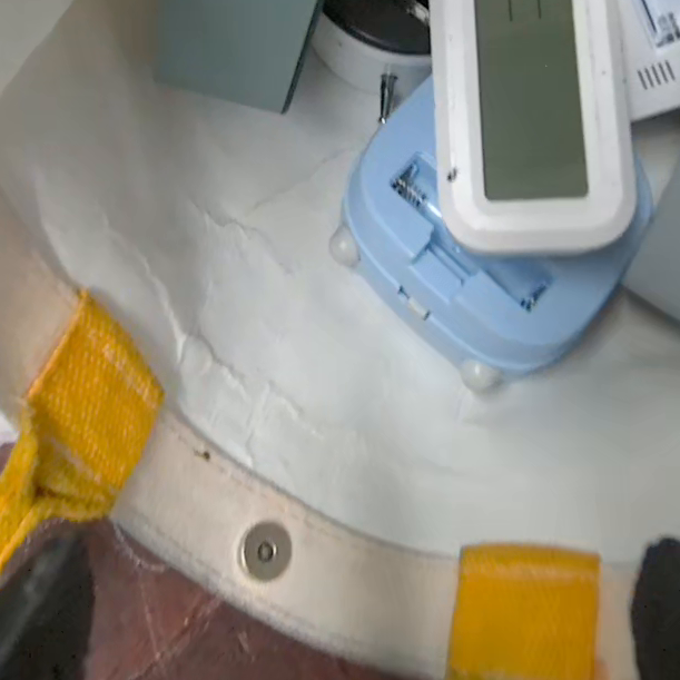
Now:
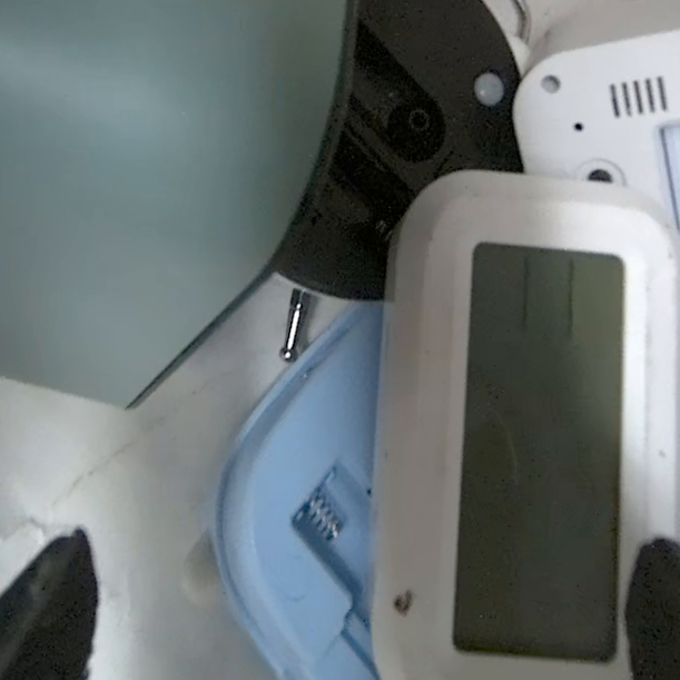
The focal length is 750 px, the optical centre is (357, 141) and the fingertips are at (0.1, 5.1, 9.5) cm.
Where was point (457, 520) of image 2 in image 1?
[481, 131]
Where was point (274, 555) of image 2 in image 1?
[383, 203]
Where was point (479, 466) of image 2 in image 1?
[491, 101]
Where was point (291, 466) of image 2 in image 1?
[388, 157]
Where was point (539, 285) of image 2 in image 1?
out of view
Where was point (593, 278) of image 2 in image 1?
out of view
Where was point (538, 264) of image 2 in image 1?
out of view
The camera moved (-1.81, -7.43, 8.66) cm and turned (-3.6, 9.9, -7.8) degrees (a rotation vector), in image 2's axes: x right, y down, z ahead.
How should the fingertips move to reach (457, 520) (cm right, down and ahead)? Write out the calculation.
Same point in image 1: (481, 131)
Lens distortion: small
With the camera's turn undone = (481, 131) rotated by (3.6, -9.9, 7.8) degrees = (354, 92)
Parallax in y = 92 - 520 = -428 px
Pixels from centre = 92 - 141 = -49 px
Depth = (focal length * move down - pixels from centre * move ahead) / parallax = (750 * (-7.43) - (-49) * 8.66) / (-428) = (-5572.5 - (-424.34)) / (-428) = -5148.16 / (-428) = 12.0 cm
Right of the camera: about 1.6 cm
Down from the camera: about 5.7 cm
From the fingertips = (right, down, depth) - fingertips = (1.6, 5.7, 12.0) - (0.1, 5.1, 9.5) = (1.5, 0.6, 2.5) cm
Between the fingers? no
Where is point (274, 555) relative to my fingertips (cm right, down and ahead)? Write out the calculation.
Same point in image 1: (383, 203)
Lens distortion: small
With the camera's turn undone = (383, 203) rotated by (3.6, -9.9, 7.8) degrees = (248, 150)
Parallax in y = 150 - 555 = -405 px
Pixels from centre = 150 - 141 = 9 px
Depth = (focal length * move down - pixels from centre * move ahead) / parallax = (750 * (-7.43) - 9 * 8.66) / (-405) = (-5572.5 - 77.94) / (-405) = -5650.44 / (-405) = 14.0 cm
Right of the camera: about -1.5 cm
Down from the camera: about 7.2 cm
From the fingertips = (right, down, depth) - fingertips = (-1.5, 7.2, 14.0) - (0.1, 5.1, 9.5) = (-1.6, 2.1, 4.5) cm
Between the fingers? no
